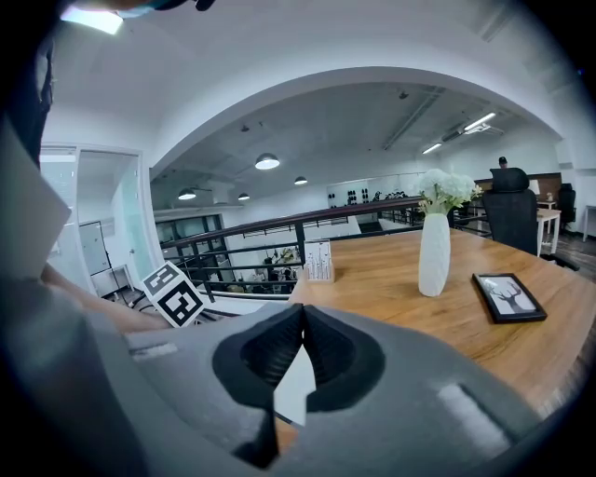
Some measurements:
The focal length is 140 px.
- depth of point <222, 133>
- About 2628 millimeters
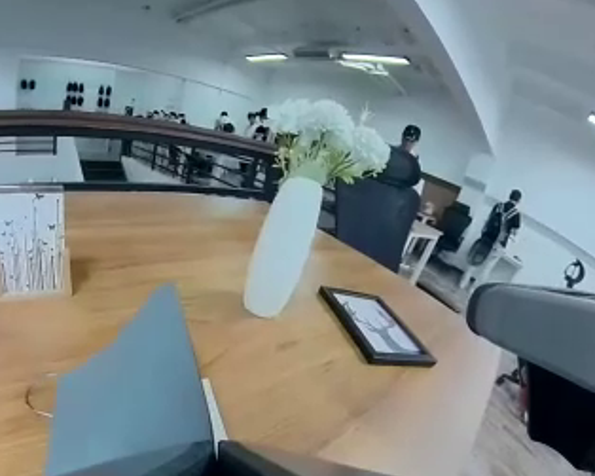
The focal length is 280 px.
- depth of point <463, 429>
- About 355 millimeters
